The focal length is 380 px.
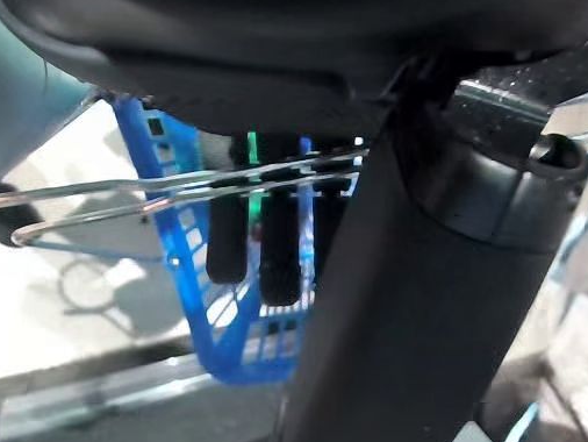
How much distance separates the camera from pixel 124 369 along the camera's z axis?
0.69m

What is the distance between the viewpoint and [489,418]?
72.1 cm

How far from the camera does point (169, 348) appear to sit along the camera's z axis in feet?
2.30

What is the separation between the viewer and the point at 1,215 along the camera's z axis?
553 mm

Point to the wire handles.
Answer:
(166, 183)

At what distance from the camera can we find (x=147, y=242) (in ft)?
2.10

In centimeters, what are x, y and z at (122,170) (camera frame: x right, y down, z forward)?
(-26.5, -7.8, 60.6)

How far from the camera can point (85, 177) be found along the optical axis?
59.8cm

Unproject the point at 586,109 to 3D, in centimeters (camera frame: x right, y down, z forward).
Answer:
(45.5, -17.3, 56.4)

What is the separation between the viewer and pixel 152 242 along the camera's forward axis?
25.27 inches

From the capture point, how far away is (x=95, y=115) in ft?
1.91
